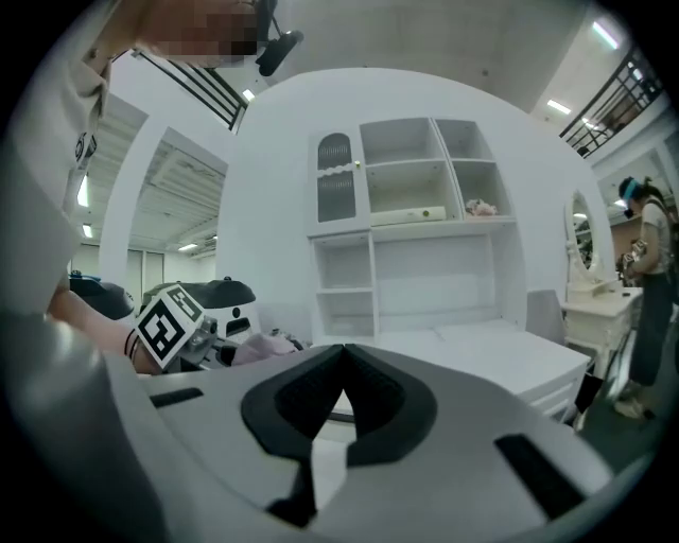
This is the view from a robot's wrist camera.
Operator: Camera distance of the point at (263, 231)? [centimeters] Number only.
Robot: 109.0
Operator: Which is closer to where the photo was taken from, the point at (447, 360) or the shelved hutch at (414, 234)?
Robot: point at (447, 360)
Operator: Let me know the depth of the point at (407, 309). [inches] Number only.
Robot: 32.0
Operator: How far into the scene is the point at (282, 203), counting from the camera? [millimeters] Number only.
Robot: 1059
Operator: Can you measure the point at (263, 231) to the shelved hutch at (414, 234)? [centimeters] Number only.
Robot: 99.7
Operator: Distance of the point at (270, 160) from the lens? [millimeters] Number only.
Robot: 1137
